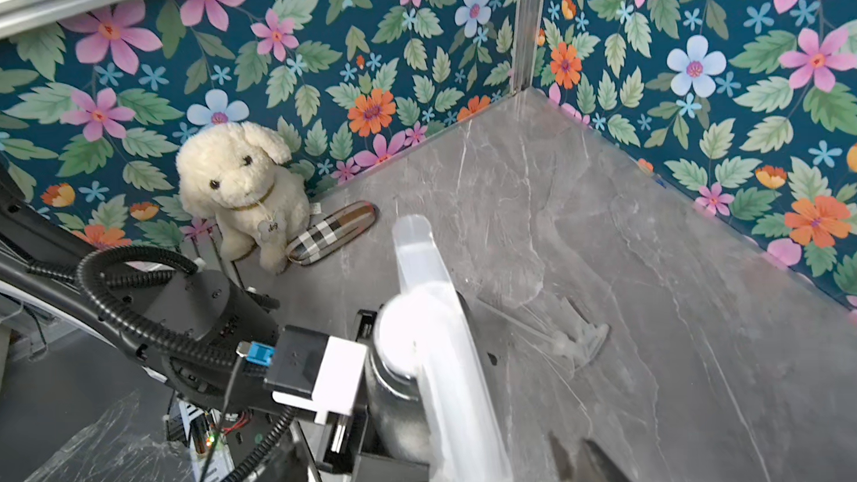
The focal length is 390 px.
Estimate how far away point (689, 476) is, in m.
0.460
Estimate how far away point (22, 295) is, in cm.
29.9
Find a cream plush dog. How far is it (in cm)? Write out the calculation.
Pixel: (236, 183)
Opposite edges: (200, 132), (287, 242)
Span in the image = sqrt((287 - 200)**2 + (242 - 132)**2) = 140 px
Actual span ~ 20.1 cm
Distance from the camera = focal length * actual span / span in the image = 390 * 20.1 / 140 = 56.0 cm
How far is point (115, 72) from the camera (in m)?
0.506
